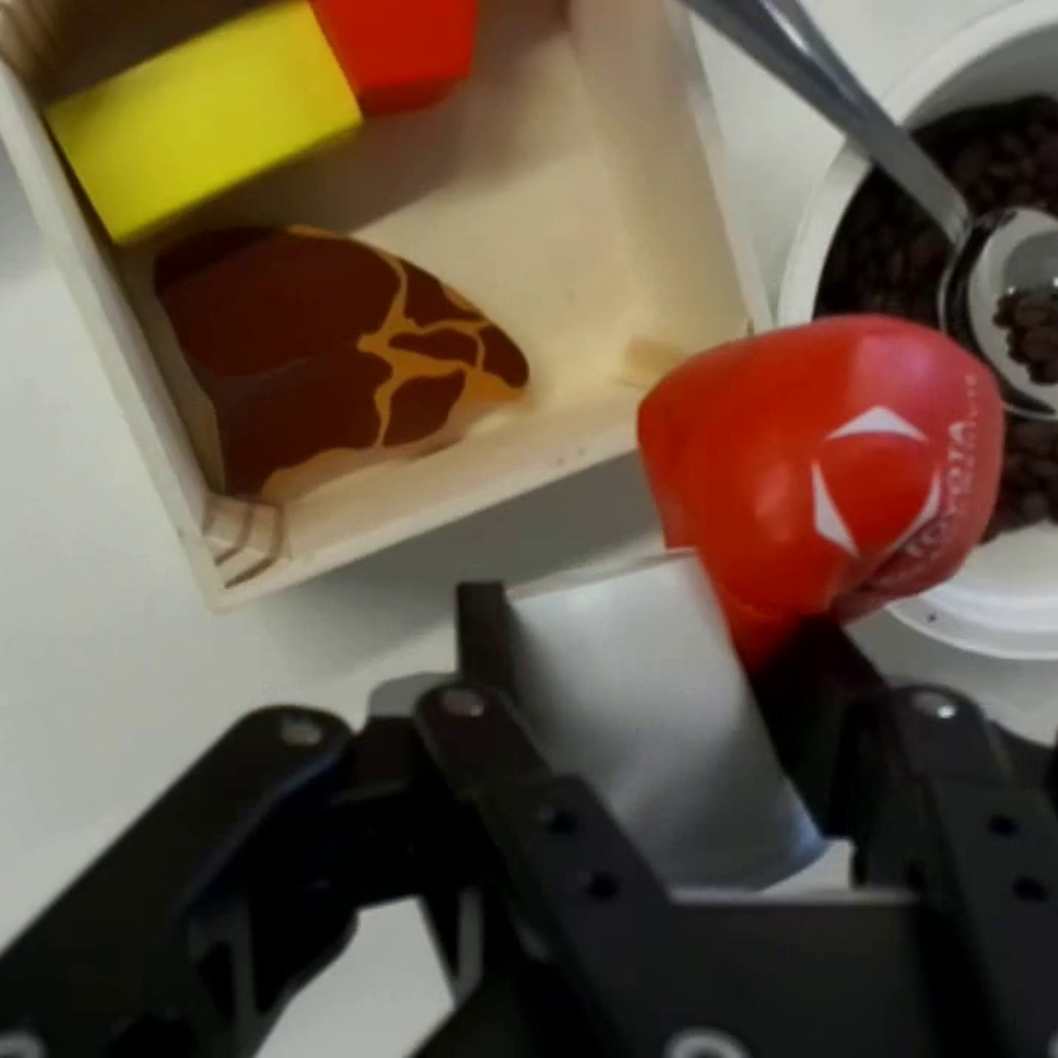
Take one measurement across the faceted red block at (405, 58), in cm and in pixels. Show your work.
Physical span ≈ 2.8 cm
Edges: (337, 58), (472, 58)
Span in the image = 472 − 337 = 135 px
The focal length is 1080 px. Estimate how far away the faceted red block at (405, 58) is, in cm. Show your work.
Distance = focal length × physical span / span in the image = 1080 × 2.8 / 135 = 22.4 cm
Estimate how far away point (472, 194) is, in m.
0.27
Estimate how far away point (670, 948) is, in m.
0.08
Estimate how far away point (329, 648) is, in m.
0.29
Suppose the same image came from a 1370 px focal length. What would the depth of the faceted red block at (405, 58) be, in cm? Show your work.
Distance = focal length × physical span / span in the image = 1370 × 2.8 / 135 = 28.4 cm
